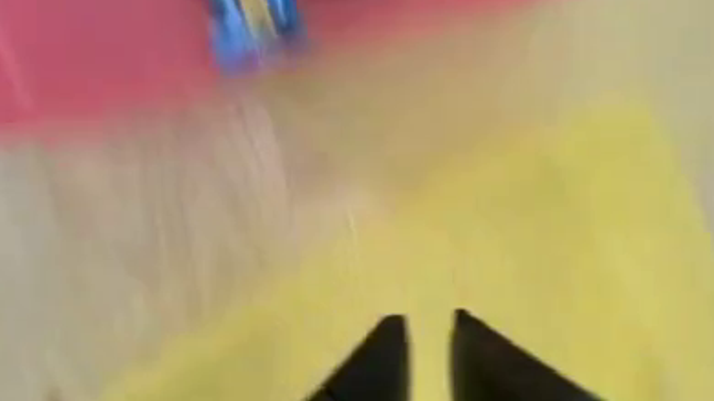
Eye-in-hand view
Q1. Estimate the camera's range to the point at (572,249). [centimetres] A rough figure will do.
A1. About 28 centimetres

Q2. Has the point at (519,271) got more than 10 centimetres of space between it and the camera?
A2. Yep

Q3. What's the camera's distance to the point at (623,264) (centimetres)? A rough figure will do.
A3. About 29 centimetres

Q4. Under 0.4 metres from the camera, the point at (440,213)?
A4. Yep

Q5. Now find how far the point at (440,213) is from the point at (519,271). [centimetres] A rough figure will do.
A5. About 5 centimetres

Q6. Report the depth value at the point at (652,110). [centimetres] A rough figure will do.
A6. About 29 centimetres

